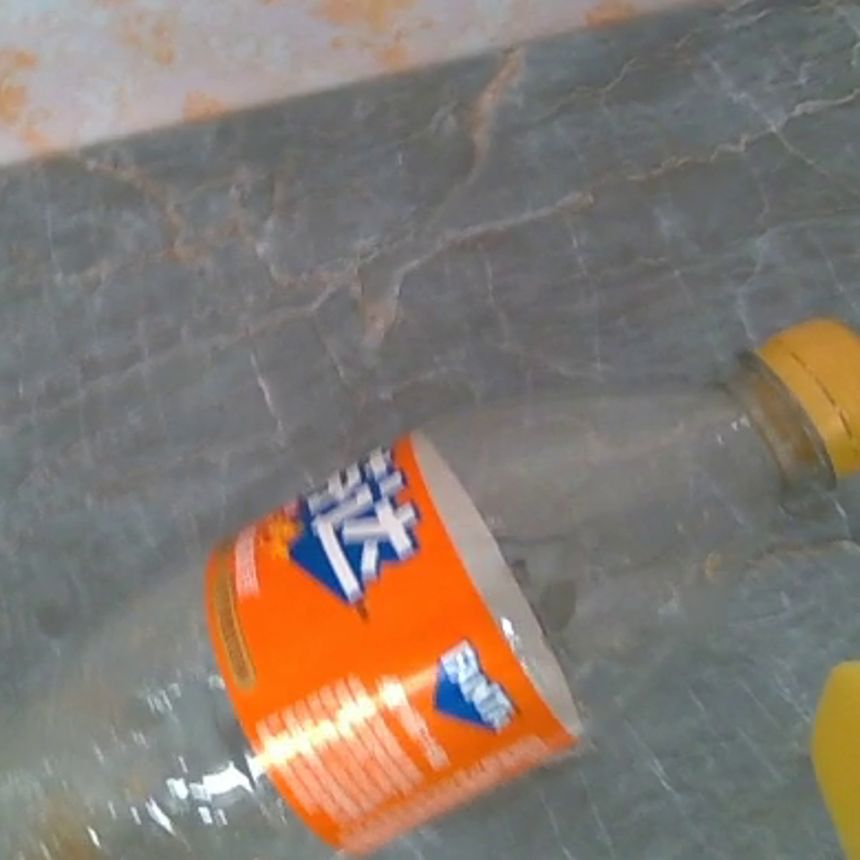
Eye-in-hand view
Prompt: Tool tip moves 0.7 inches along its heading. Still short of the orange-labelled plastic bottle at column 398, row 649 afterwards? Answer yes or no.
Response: yes

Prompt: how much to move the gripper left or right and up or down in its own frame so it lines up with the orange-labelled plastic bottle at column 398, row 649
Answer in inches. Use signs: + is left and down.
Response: -0.1, 1.3

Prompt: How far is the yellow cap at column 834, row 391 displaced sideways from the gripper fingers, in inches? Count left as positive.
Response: -3.2

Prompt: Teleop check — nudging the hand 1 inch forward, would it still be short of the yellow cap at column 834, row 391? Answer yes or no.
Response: yes

